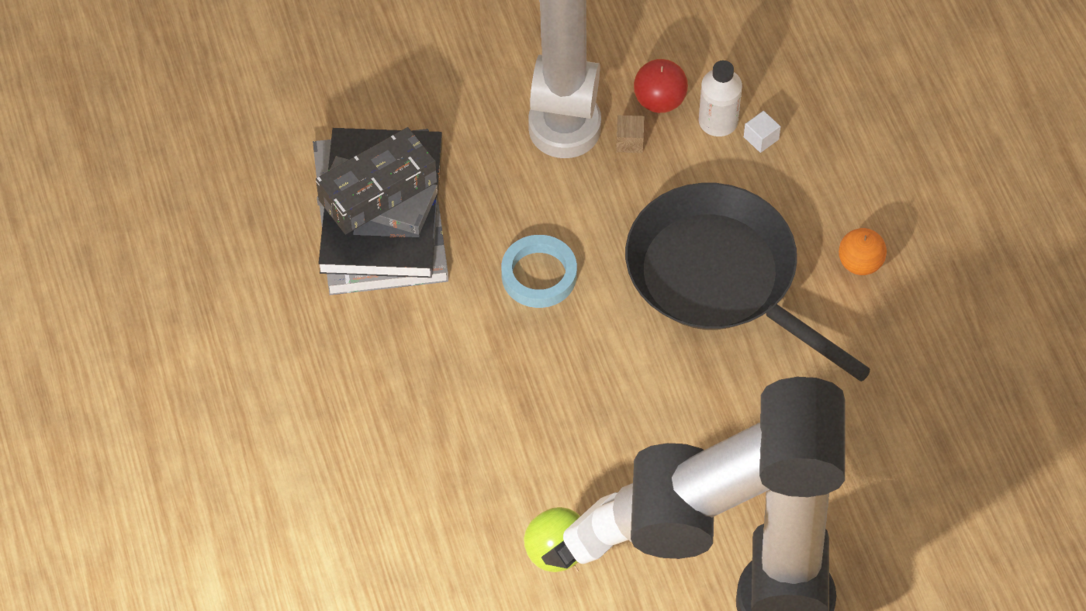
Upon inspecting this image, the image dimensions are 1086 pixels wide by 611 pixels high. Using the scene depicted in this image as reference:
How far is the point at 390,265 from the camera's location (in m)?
3.690

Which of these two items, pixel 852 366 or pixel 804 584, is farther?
pixel 852 366

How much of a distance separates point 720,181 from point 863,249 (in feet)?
0.826

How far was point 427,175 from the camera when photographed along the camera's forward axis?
370.6 cm

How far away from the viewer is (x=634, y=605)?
11.425 feet

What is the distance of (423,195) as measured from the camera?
3725 millimetres

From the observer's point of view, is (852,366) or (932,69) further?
(932,69)

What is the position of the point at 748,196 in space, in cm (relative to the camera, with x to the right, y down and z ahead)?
(29.1, -15.4, 376.1)

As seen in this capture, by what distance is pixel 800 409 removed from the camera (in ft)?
10.013

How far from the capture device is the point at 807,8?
398.2 cm

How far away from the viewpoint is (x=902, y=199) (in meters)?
3.807

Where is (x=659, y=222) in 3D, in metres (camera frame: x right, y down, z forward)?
(0.165, -0.117, 3.770)

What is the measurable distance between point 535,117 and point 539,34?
0.178 m

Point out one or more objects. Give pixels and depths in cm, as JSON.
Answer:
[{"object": "cube", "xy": [762, 131], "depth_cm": 382.4}, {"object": "box", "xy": [376, 180], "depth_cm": 367.0}]

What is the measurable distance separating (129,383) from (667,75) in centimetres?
88.4

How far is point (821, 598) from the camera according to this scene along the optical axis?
3.352 metres

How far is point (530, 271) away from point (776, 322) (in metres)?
0.356
